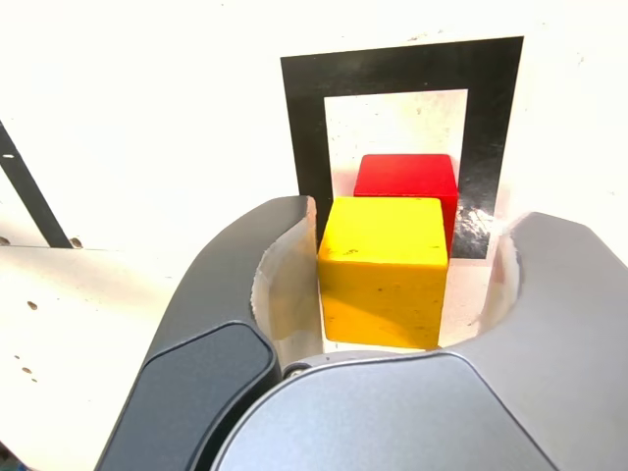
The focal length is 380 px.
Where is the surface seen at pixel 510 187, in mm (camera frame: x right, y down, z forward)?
(94, -23, 180)

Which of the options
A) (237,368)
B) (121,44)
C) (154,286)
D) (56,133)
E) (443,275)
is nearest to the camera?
(237,368)

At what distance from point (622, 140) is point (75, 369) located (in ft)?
1.462

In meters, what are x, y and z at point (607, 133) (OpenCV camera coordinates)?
(0.124, -0.043, 0.159)

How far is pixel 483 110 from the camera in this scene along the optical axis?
0.536ft

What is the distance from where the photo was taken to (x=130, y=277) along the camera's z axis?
272mm

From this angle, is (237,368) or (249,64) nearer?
(237,368)

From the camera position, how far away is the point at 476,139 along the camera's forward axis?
17.1cm

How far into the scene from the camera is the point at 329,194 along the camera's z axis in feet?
0.660

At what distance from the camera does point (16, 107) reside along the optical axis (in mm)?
211

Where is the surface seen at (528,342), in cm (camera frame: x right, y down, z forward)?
(3.5, 1.7, 6.2)

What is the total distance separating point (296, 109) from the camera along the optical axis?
7.06 inches

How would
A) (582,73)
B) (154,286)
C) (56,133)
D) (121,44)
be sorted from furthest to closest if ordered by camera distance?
1. (154,286)
2. (56,133)
3. (121,44)
4. (582,73)

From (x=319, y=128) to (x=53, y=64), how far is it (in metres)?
0.139

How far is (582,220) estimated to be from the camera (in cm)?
18.2

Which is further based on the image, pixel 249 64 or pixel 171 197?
pixel 171 197

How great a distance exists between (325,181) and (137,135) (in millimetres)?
104

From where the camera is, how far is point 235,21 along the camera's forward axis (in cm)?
16.3

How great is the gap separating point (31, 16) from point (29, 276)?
198mm

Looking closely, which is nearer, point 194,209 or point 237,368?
point 237,368

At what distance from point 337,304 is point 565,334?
0.241 feet

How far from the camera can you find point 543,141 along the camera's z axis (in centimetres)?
16.5

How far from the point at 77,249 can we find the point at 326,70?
0.214 m
